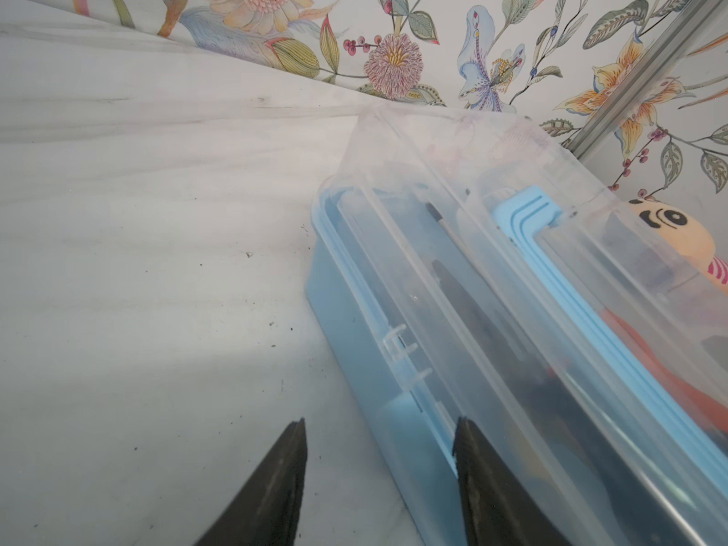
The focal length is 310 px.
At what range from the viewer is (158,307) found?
0.180m

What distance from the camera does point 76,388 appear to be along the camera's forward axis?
0.149 metres

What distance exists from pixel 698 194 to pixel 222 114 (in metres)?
0.722

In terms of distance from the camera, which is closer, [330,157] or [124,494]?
[124,494]

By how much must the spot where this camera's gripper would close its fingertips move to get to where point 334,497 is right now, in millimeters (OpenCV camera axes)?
(-19, 55, 59)

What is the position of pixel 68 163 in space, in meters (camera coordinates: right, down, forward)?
(-0.196, -0.069, 0.215)

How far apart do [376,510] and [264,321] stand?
0.115 meters

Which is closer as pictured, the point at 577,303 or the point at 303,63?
the point at 577,303

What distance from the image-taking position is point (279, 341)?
0.624ft

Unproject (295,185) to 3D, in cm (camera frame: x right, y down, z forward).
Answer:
(-6.0, -7.3, 27.3)

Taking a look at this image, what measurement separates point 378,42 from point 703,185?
1.883 ft

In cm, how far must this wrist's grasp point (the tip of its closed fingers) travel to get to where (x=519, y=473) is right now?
4.9

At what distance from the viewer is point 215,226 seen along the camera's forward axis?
22.3 centimetres

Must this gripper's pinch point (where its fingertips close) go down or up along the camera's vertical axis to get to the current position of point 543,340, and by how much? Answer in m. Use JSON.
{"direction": "up", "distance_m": 0.028}

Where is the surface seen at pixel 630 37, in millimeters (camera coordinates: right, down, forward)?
(461, -380, 490)

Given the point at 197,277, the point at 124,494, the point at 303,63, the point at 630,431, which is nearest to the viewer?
the point at 630,431

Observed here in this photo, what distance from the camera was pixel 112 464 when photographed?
13.9 centimetres

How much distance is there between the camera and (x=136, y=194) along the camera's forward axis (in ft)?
0.712

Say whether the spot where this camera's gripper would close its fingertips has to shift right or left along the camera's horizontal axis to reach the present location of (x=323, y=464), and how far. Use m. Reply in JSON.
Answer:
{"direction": "left", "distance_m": 0.026}

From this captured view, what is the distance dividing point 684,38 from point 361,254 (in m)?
0.743

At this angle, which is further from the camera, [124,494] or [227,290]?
[227,290]

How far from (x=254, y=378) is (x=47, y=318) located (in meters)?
0.102

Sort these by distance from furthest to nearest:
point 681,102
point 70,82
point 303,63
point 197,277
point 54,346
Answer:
point 681,102, point 303,63, point 70,82, point 197,277, point 54,346

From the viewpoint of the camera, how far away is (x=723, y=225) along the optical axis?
0.453m

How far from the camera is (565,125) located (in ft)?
1.990

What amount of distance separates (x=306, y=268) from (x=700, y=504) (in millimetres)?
207

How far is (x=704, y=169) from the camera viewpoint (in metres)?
0.471
